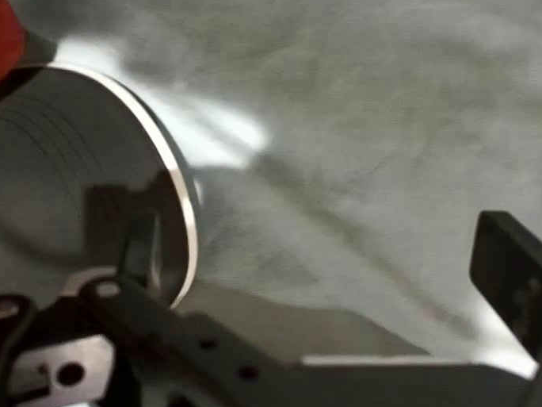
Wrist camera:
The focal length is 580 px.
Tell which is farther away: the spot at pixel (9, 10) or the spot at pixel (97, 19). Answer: spot at pixel (97, 19)
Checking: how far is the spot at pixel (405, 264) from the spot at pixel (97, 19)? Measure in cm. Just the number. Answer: 16.0
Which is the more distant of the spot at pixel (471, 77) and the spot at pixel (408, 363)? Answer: spot at pixel (471, 77)
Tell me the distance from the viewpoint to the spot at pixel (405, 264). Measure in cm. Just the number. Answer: 25.0
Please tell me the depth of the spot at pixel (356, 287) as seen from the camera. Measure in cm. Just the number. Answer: 25.0
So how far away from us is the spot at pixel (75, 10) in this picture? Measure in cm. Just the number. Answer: 22.1
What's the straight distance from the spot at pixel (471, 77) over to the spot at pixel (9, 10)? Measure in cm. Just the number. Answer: 17.4
